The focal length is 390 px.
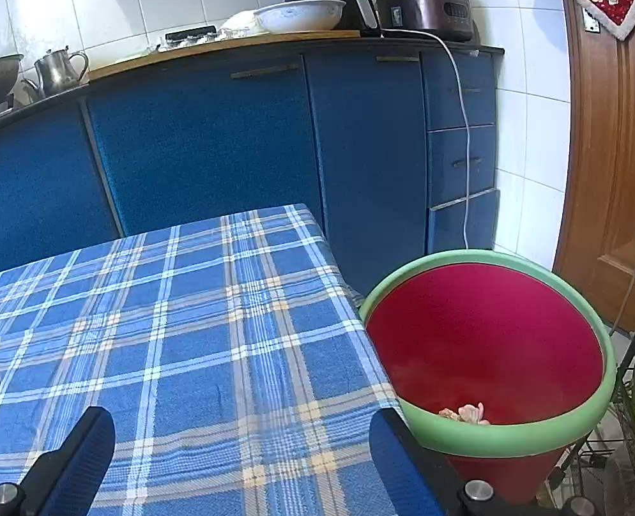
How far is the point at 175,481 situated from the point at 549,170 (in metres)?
1.36

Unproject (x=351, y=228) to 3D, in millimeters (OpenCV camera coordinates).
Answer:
(90, -76, 1022)

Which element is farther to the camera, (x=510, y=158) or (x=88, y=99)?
(x=510, y=158)

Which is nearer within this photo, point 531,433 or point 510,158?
point 531,433

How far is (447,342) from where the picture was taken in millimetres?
433

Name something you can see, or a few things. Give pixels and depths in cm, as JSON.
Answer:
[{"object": "red bin", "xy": [493, 345], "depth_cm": 41.8}]

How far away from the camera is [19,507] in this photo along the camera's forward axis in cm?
5.1

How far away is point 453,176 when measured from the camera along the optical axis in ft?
3.86

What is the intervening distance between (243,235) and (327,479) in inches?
12.58

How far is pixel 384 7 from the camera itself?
3.498 feet

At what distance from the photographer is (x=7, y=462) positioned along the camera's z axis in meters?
0.18

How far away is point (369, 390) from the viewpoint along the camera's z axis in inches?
8.97

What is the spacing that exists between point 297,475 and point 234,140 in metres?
0.70

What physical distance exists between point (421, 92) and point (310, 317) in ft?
2.97

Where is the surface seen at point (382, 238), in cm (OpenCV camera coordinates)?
(18.5, -5.7, 110.0)

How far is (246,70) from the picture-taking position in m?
0.72

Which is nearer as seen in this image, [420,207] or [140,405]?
[140,405]

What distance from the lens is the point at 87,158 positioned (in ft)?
2.01
